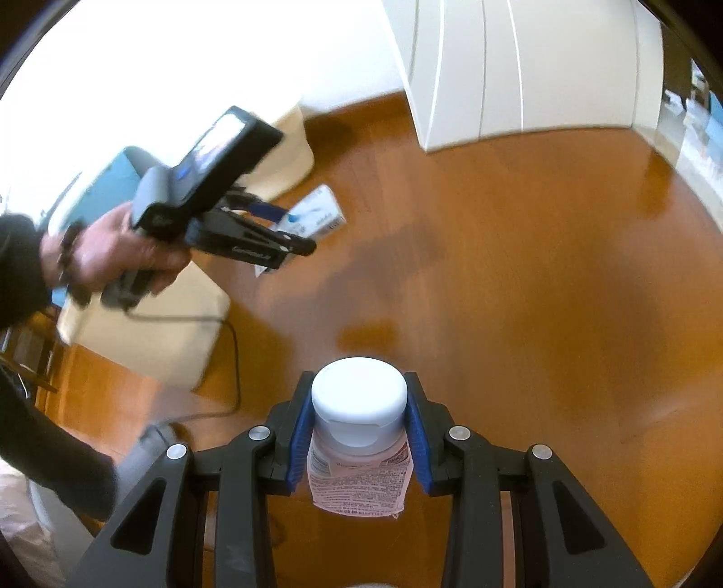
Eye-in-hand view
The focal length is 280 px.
Q: Pixel (x=164, y=310) closer than pixel (x=484, y=396)?
(1) No
(2) Yes
A: (1) No
Q: Camera distance of pixel (x=558, y=135)?
(1) 17.5 inches
(2) 3.8 inches
(3) 8.1 inches
A: (1) 17.5 inches
Q: Length of the straight line joining pixel (x=177, y=495) and pixel (x=229, y=418)?
(1) 28.3 inches
(2) 14.7 inches
A: (2) 14.7 inches
Q: Please report the distance between the lens and pixel (x=569, y=391).
(1) 20.2 inches
(2) 2.3 inches
(3) 9.7 inches
(4) 4.7 inches
A: (3) 9.7 inches
Q: How far into the scene is pixel (x=177, y=495), counting from the camera?
(1) 1.8 inches
(2) 3.7 inches
(3) 0.9 inches
A: (1) 1.8 inches
Q: What depth does the camera see pixel (x=229, y=418) at?
(1) 6.4 inches
(2) 4.3 inches
(3) 14.5 inches
(4) 9.6 inches
A: (3) 14.5 inches
Q: Say the depth of pixel (x=438, y=535).
(1) 18.5 inches
(2) 8.7 inches
A: (2) 8.7 inches
